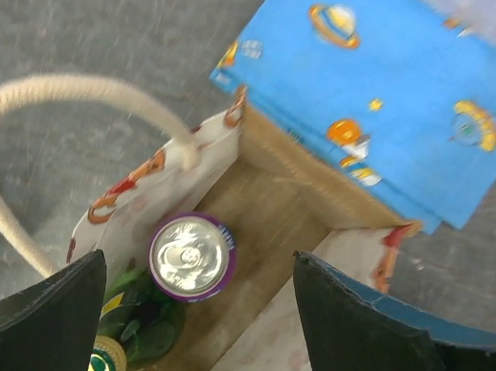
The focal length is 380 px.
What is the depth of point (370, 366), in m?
0.083
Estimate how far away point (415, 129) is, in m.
0.357
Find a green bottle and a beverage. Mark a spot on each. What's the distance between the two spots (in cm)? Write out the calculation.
Green bottle: at (142, 320), depth ~ 24.6 cm
Beverage: at (191, 257), depth ~ 25.6 cm
Offset in the image plane ~ 5.2 cm
Depth offset = 25.6 - 24.6 = 1.0 cm
Total distance = sqrt(offset in the image plane**2 + depth offset**2) = sqrt(5.2**2 + 1.0**2) = 5.3 cm
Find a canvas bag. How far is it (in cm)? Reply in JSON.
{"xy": [281, 200], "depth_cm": 36.7}
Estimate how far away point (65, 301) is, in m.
0.105
